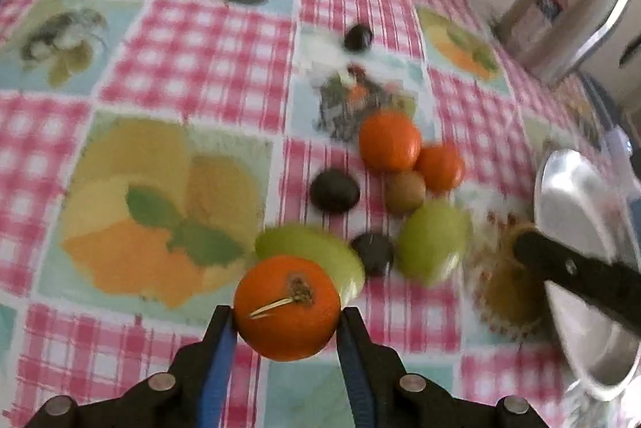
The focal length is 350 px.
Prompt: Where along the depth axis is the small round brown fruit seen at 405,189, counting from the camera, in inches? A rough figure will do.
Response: Its depth is about 8 in.

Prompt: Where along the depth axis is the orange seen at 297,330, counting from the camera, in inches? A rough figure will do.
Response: Its depth is about 4 in.

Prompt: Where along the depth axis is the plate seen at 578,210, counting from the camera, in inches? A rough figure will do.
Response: Its depth is about 11 in.

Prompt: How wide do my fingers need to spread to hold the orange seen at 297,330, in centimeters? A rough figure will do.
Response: My estimate is 3 cm.

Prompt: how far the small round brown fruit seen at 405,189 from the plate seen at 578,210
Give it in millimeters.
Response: That's roughly 249 mm.

